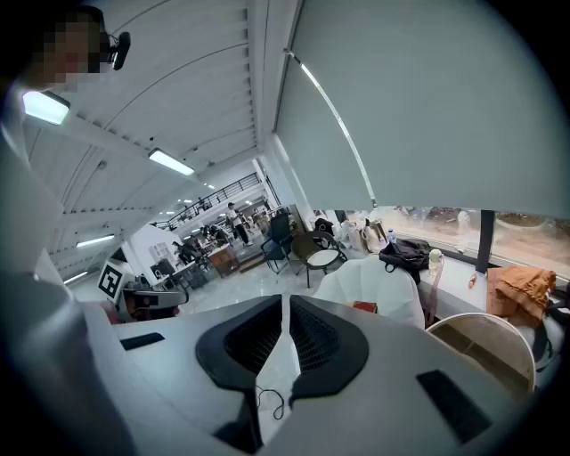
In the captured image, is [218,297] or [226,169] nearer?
[218,297]

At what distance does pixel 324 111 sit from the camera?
3.223 feet

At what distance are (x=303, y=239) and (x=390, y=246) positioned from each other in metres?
1.022

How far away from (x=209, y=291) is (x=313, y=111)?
389.6cm

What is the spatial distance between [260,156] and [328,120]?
2873 millimetres

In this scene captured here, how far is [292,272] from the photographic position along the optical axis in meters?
2.231

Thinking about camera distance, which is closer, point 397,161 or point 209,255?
point 397,161

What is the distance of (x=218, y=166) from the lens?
317.6 cm

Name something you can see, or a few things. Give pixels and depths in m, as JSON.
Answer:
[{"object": "chair", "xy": [383, 283], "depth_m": 0.699}]

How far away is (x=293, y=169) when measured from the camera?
102.65 inches

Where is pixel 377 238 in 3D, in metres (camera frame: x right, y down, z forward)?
(0.820, 0.079, 1.078)

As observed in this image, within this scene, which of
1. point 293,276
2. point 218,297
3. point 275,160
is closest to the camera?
point 293,276

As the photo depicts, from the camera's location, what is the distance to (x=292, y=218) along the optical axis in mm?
2887

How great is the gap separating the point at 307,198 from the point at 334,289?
195.0 cm

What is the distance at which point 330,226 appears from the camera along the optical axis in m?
1.823

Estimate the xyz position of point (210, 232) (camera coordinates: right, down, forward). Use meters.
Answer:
(-2.464, 0.113, 4.066)

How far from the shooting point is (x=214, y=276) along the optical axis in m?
3.607

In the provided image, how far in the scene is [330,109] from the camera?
904mm
